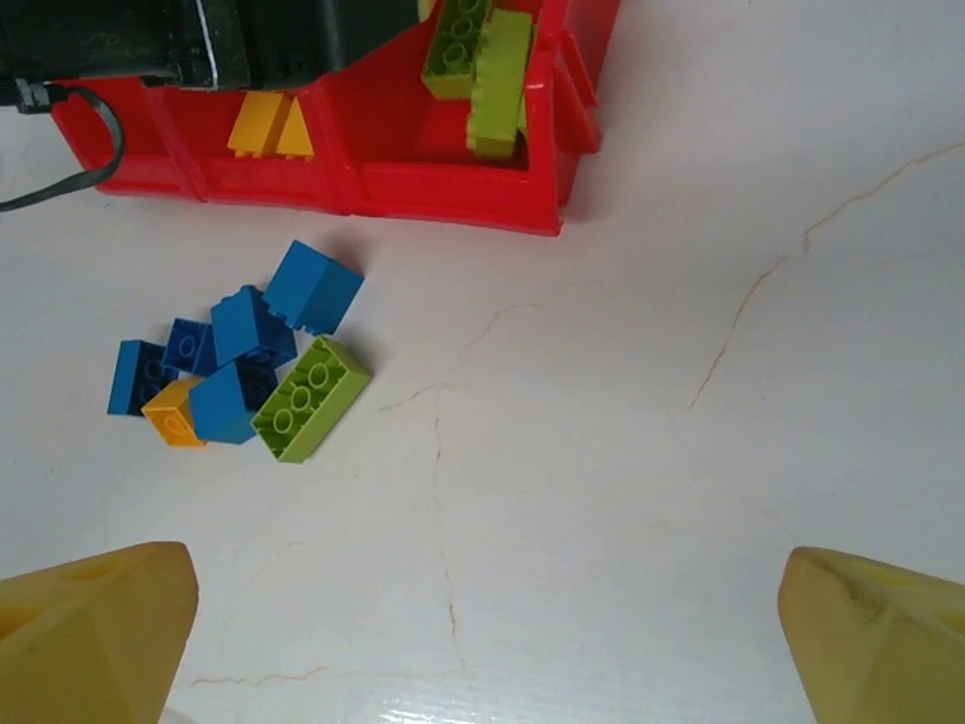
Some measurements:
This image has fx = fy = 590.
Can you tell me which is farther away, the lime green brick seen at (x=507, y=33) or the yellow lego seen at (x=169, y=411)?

yellow lego

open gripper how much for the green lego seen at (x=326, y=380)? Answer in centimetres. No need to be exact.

4

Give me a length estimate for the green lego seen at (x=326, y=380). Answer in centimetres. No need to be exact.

7

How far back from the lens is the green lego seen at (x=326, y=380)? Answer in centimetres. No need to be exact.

31

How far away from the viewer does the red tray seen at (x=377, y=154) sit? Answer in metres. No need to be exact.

0.31

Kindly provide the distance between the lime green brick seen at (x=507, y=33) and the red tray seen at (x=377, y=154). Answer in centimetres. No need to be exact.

9

